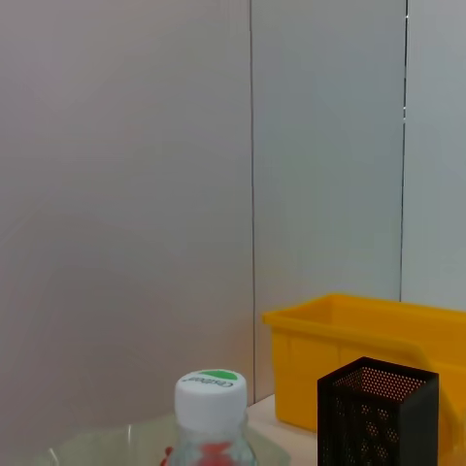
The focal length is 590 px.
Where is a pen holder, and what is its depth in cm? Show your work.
Pixel: (378, 417)
Edges: (317, 411), (439, 411)
Size in the image = 439 - 317 = 122 px
Actual size ≈ 9.7 cm
Depth = focal length · actual size / size in the image = 590 · 9.7 / 122 = 46.9 cm
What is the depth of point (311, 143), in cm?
75.1
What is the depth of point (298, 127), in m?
0.72
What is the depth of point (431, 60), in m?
0.96
